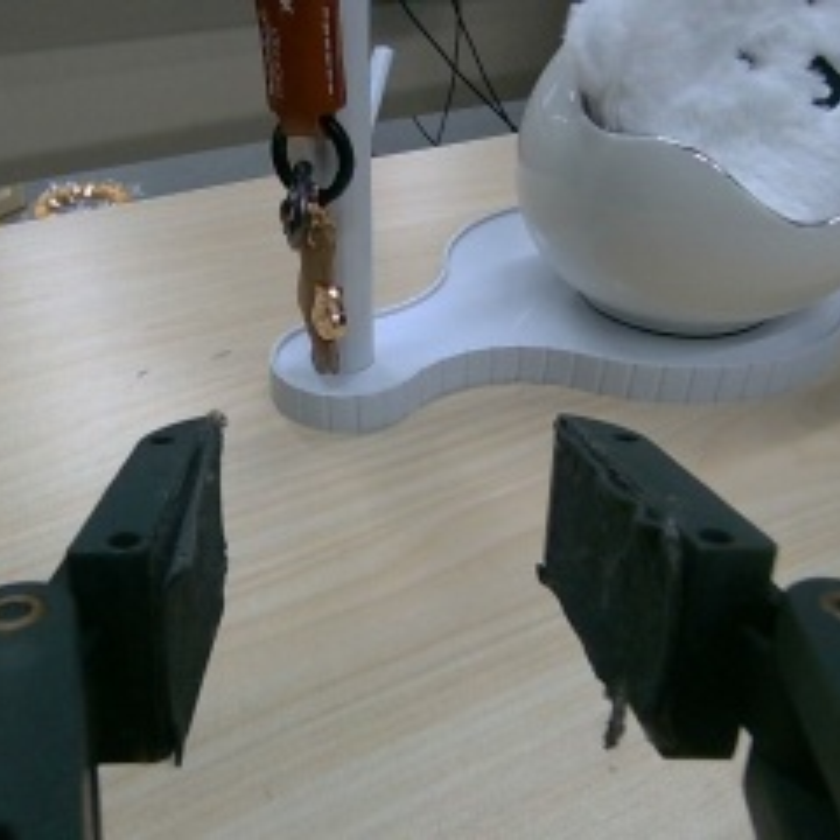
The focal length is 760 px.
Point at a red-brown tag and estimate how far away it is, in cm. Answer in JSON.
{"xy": [299, 61], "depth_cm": 20.9}
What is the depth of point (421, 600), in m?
0.20
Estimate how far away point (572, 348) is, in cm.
28.1
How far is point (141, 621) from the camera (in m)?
0.07
